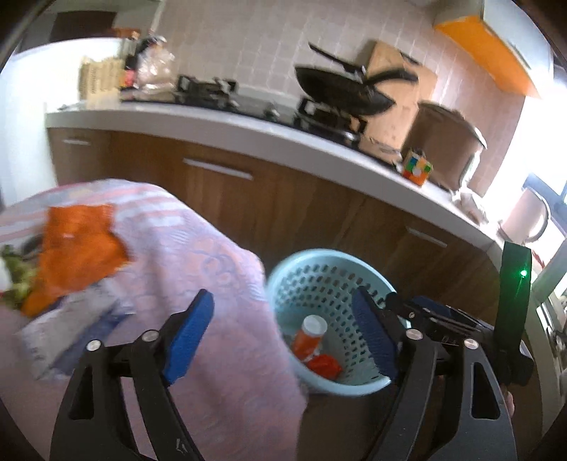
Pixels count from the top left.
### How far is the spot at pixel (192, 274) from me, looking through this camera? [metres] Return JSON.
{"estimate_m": 0.233}

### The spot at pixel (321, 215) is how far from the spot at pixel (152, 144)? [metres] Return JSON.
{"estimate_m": 0.400}

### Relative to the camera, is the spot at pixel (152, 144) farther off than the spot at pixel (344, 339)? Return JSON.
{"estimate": false}

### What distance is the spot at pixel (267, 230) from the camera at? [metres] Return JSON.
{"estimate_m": 0.495}

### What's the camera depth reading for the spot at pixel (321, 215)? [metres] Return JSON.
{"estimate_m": 0.456}

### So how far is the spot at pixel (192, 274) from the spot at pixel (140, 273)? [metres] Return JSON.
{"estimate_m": 0.064}

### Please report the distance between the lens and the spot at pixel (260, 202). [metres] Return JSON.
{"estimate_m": 0.450}

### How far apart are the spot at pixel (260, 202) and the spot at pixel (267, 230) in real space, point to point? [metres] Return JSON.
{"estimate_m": 0.074}

